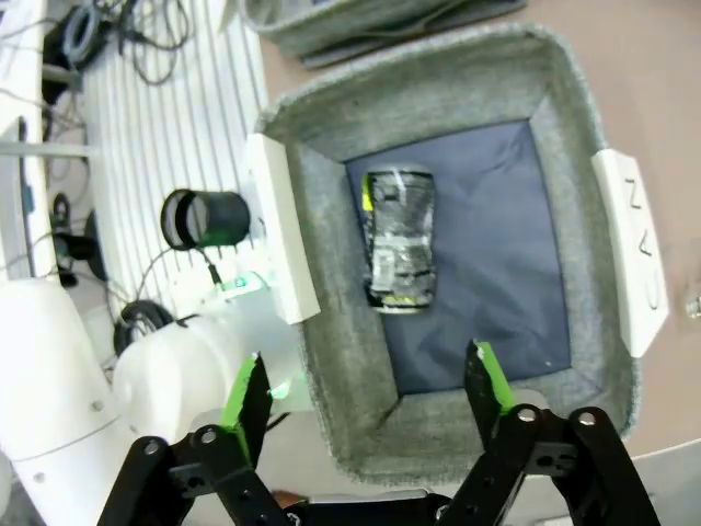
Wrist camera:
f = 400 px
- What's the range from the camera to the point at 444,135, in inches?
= 11.6
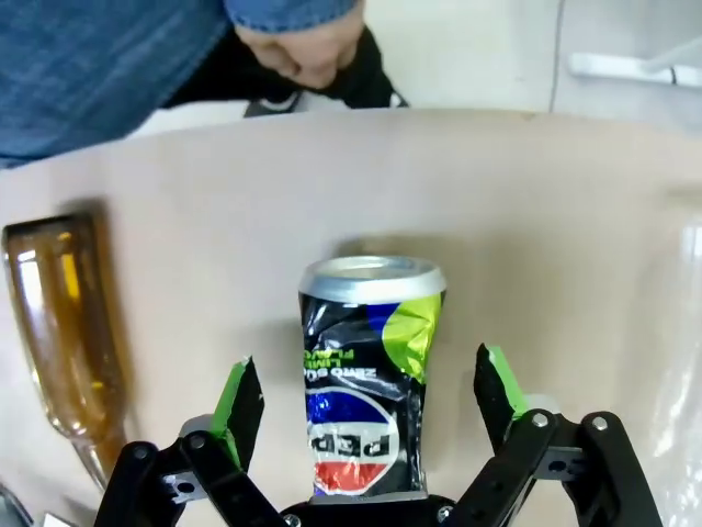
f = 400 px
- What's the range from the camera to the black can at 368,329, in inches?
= 4.6
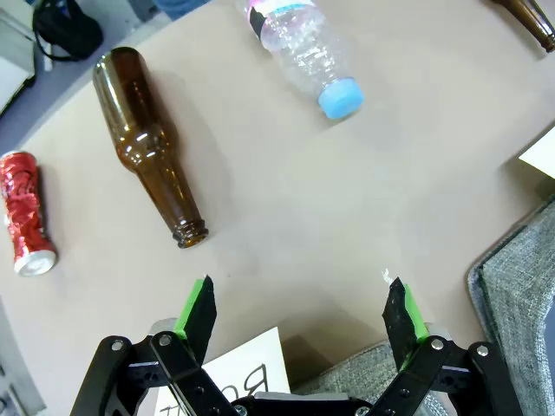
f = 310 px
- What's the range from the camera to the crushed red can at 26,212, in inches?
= 9.4
